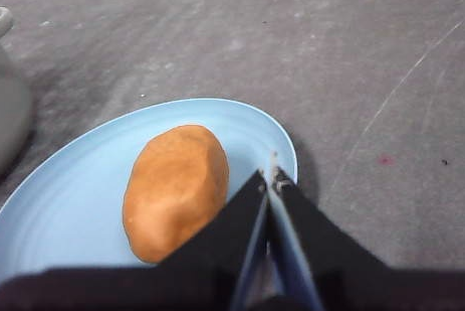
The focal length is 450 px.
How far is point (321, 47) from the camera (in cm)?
44.8
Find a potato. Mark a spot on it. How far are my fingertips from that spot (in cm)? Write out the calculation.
Where the fingertips would meet: at (273, 201), depth ~ 12.3 cm
Potato: at (177, 189), depth ~ 23.9 cm
Forward = object depth - fingertip depth = 23.9 - 12.3 = 11.6 cm
Right of the fingertips ~ -5.0 cm
Down from the fingertips ~ 2.2 cm
Total distance = sqrt(forward**2 + right**2 + down**2) = sqrt(11.6**2 + (-5.0)**2 + 2.2**2) = 12.8 cm
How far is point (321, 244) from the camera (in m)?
0.09
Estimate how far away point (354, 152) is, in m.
0.32
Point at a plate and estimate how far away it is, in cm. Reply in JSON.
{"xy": [60, 204], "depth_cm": 32.3}
